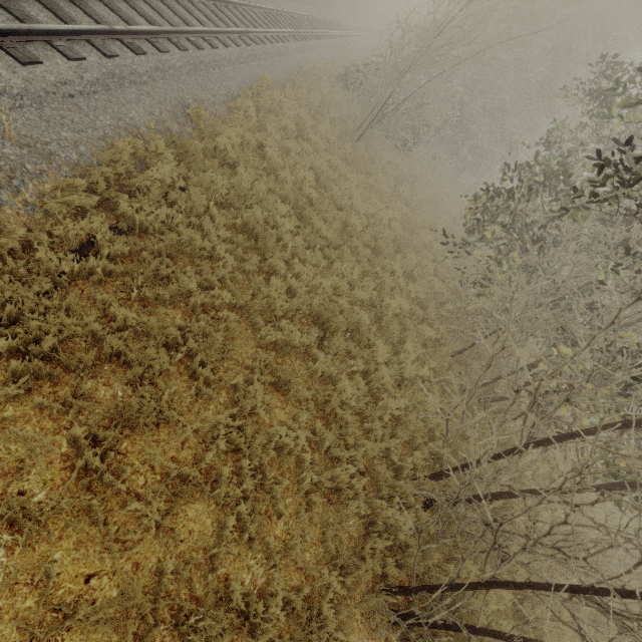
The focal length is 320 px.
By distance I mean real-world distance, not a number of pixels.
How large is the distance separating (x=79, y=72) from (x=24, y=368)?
575cm

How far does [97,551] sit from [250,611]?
70.2 inches

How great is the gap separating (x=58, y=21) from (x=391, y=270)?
949 centimetres

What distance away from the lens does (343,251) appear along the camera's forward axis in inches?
361

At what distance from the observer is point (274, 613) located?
363 cm

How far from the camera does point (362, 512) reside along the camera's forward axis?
511cm

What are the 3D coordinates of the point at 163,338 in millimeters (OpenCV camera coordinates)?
(-2238, 249, 4547)

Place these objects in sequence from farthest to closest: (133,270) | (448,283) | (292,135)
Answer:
(448,283) → (292,135) → (133,270)

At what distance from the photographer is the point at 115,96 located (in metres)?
6.36

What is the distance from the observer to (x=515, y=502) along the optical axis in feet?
24.5

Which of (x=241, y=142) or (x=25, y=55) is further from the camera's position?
(x=241, y=142)

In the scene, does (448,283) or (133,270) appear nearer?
(133,270)

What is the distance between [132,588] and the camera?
10.1ft

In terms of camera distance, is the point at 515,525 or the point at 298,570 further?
the point at 515,525

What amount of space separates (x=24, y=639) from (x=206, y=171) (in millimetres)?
7574

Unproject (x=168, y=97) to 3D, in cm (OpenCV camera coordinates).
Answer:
(-356, -520, 748)

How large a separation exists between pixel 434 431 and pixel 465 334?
5081 mm

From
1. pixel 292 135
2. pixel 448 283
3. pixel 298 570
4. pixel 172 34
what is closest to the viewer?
pixel 298 570

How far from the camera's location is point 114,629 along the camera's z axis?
309cm

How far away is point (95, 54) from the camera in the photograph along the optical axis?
6.43 meters

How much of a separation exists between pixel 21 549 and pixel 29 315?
2.32 meters

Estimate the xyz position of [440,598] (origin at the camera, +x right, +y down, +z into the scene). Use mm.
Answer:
(1634, 3780, 4375)

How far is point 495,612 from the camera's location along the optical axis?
5668mm
